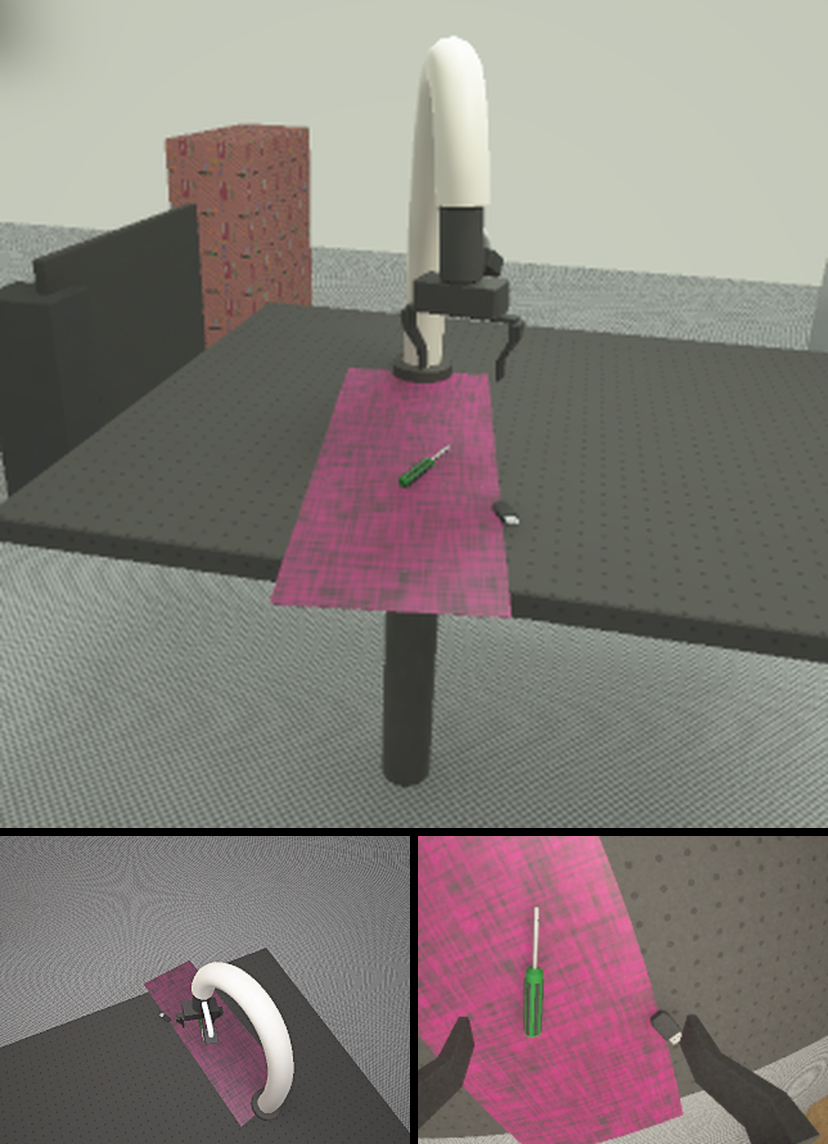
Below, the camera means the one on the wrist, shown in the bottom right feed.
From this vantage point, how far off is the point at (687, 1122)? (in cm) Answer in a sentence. From the lens, the point at (687, 1122) is about 190.8cm away.
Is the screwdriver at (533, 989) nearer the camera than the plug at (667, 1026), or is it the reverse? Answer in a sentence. Depth-wise, of the screwdriver at (533, 989) and the plug at (667, 1026), the nearer is the screwdriver.
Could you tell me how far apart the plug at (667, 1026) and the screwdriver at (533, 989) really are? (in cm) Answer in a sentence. The distance of the plug at (667, 1026) from the screwdriver at (533, 989) is about 12.4cm.
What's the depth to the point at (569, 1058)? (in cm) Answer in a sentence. The distance from the camera to the point at (569, 1058) is 28.1cm.
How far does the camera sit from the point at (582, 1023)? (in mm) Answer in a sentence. Along the camera's viewing axis, the point at (582, 1023) is 261mm out.
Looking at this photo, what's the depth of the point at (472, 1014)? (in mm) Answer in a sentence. In camera coordinates, the point at (472, 1014) has a depth of 232mm.
